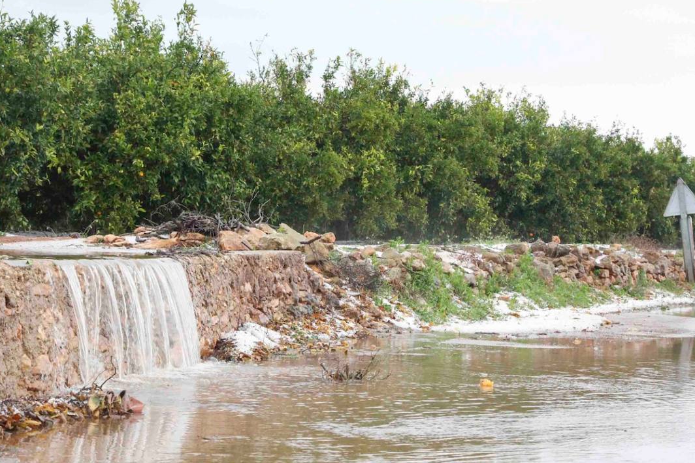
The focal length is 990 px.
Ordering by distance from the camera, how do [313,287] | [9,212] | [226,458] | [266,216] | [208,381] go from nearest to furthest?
1. [226,458]
2. [208,381]
3. [313,287]
4. [9,212]
5. [266,216]

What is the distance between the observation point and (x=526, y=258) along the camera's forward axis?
76.1ft

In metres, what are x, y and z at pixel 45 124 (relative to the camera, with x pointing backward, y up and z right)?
(-19.31, 2.08, -5.85)

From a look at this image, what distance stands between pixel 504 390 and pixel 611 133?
34109mm

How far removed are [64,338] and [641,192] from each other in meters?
35.8

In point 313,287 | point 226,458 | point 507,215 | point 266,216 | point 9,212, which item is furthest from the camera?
point 507,215

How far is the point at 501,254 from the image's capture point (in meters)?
23.0

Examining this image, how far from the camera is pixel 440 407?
10.0m

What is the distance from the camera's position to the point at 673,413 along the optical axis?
10.0m

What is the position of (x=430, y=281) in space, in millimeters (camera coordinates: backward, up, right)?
(-19199, -958, 1596)

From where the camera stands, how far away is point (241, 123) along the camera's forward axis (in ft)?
75.3

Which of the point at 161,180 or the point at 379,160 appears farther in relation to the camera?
the point at 379,160

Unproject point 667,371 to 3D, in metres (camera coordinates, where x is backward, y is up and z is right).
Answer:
(-13.02, -1.84, 4.20)

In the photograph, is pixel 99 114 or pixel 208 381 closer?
pixel 208 381

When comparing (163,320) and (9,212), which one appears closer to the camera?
(163,320)

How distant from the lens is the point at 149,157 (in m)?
20.8

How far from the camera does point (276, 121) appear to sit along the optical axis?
2594cm

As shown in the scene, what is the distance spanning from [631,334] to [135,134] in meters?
10.8

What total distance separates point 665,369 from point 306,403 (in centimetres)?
567

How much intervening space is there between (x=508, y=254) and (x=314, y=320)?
8558mm

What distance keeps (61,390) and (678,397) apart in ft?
21.6

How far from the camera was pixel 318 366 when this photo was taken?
12645mm

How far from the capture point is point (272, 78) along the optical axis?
29333 mm
